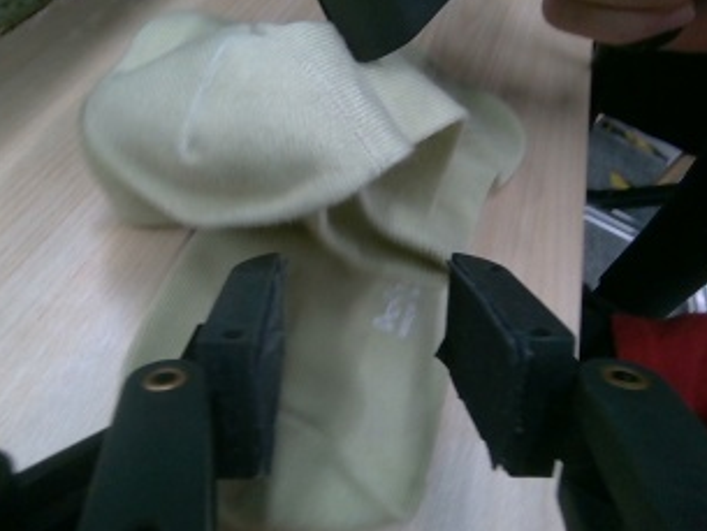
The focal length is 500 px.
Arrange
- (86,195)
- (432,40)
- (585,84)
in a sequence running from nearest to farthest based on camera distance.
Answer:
(86,195) → (432,40) → (585,84)

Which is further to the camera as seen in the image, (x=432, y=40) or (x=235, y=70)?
(x=432, y=40)

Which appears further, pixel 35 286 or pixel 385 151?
pixel 35 286

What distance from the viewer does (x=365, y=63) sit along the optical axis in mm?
89

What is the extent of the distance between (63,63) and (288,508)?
0.464 feet

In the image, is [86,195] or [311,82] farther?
[86,195]

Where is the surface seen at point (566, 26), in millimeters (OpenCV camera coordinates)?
(69, -77, 166)

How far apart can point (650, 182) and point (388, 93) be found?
1584 mm

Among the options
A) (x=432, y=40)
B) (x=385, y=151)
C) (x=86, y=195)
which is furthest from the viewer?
(x=432, y=40)

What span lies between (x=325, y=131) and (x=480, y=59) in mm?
182

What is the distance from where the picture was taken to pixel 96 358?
0.358 feet

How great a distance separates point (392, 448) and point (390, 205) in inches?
2.42

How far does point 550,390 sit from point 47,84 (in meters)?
0.153

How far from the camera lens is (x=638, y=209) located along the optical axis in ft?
4.310

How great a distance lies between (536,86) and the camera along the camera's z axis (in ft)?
0.773

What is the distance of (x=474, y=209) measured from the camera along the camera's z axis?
175 millimetres

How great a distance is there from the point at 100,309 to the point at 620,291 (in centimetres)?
41.7

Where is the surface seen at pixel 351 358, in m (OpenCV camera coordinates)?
(-0.001, 0.024, 0.132)

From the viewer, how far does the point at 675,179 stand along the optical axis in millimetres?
1352

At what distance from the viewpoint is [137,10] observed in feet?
0.552

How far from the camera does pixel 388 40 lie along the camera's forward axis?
0.092 meters

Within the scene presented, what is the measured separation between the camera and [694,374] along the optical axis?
0.240 meters

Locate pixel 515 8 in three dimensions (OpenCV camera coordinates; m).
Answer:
(0.085, -0.136, 0.269)
